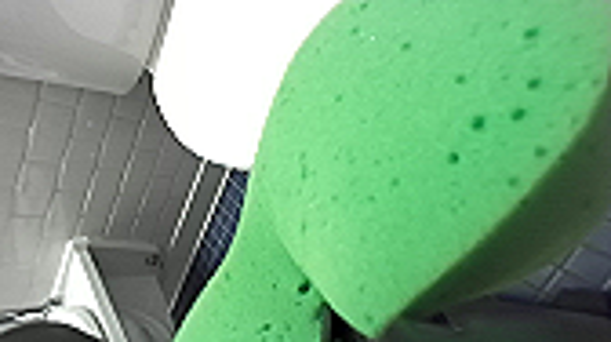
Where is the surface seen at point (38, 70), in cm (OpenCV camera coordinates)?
(-46.6, -18.5, 56.7)

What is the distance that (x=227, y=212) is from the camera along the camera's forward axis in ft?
3.806

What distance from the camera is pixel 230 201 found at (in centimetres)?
115.4

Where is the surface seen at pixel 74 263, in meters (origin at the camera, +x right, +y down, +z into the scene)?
(-0.629, 0.254, 0.893)

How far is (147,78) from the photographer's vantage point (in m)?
0.857

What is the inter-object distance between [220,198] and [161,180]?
23.7 centimetres

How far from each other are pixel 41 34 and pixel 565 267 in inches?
37.26

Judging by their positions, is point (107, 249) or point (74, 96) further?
point (107, 249)

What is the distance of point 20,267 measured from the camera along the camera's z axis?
2.847 feet

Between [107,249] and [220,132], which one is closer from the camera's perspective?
[220,132]

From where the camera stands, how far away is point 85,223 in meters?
0.935

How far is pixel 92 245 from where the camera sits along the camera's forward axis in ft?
3.106

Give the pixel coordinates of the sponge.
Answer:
[427, 165]

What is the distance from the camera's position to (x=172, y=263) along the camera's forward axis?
1.231m

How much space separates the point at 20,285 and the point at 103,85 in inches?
26.43

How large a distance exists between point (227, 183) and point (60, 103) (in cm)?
56.2

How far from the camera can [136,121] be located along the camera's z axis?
2.936 feet

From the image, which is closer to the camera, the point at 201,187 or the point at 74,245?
the point at 74,245
